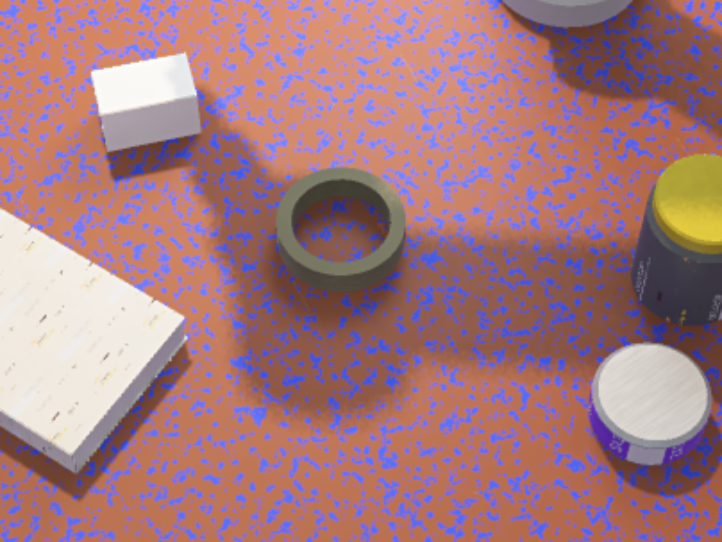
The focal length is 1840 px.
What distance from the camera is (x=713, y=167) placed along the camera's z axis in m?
1.313

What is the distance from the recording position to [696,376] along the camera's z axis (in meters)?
1.311

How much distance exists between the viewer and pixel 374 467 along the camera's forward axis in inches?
51.59

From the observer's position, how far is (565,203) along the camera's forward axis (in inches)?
56.40

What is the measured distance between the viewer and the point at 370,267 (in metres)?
1.372

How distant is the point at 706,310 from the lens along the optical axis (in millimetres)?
1349

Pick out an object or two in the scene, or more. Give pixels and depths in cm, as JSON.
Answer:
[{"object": "jar", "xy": [697, 240], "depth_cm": 128.0}, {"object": "block", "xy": [147, 102], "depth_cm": 142.1}, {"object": "can", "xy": [649, 403], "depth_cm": 129.9}]

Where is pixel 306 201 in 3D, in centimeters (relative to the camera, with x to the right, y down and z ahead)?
(-4.2, -5.4, 142.0)

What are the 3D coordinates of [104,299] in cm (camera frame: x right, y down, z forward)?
(-18.9, 2.1, 134.8)

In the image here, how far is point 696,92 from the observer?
1.491m

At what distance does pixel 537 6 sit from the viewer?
1508mm
